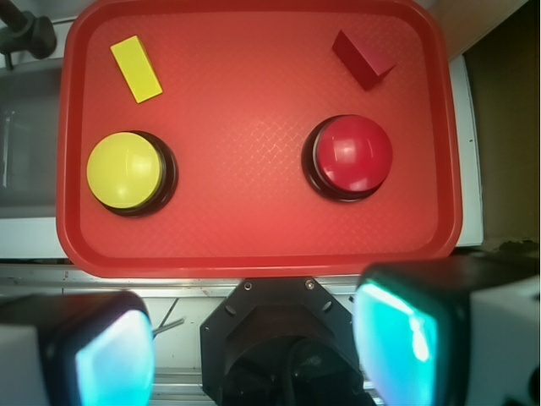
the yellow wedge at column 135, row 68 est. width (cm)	3.2
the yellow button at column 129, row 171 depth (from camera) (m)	0.252
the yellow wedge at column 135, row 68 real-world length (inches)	2.7
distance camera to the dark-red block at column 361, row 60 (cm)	27.4
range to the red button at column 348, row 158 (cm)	25.4
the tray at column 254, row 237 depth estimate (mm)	283
